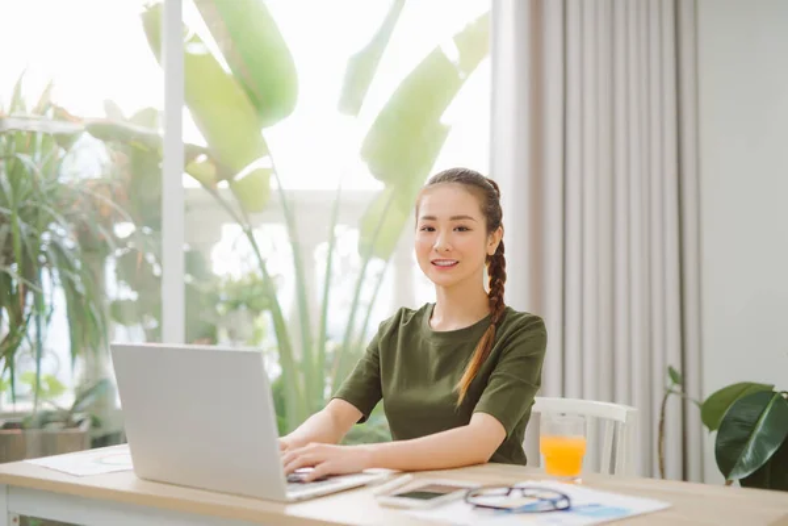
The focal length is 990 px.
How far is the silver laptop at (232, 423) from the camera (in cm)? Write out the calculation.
Edges: (130, 456), (388, 473)
Physical size ≈ 35.3 cm
Size in the image = √((388 − 130)² + (473 − 456)²) = 259 px
Depth = focal length × physical size ÷ size in the image = 990 × 35.3 ÷ 259 = 134.9 cm
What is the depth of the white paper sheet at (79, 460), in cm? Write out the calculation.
Edges: (25, 462), (128, 446)
Physical size ≈ 17.1 cm
Size in the image = √((128 − 25)² + (462 − 446)²) = 104 px
Depth = focal length × physical size ÷ size in the image = 990 × 17.1 ÷ 104 = 162.8 cm
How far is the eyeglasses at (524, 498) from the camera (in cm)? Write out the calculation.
Edges: (463, 498), (571, 498)
Physical size ≈ 14.0 cm
Size in the image = 571 − 463 = 108 px
Depth = focal length × physical size ÷ size in the image = 990 × 14.0 ÷ 108 = 128.3 cm
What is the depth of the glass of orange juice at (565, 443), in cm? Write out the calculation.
Edges: (562, 413), (562, 479)
Physical size ≈ 10.0 cm
Size in the image = 479 − 413 = 66 px
Depth = focal length × physical size ÷ size in the image = 990 × 10.0 ÷ 66 = 150.0 cm
